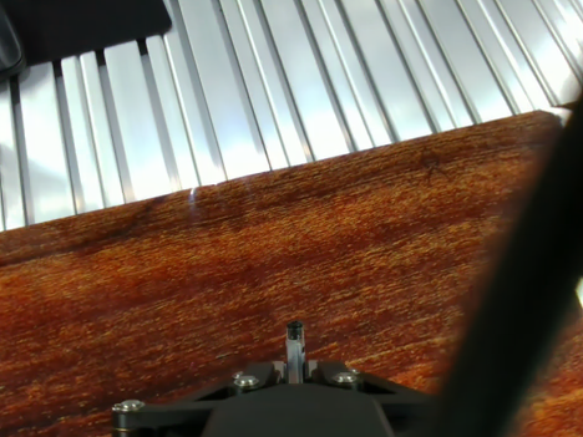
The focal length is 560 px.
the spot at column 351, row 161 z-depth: 50.1 centimeters.
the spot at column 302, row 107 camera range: 52.5 centimeters.
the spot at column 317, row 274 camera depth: 45.6 centimeters.
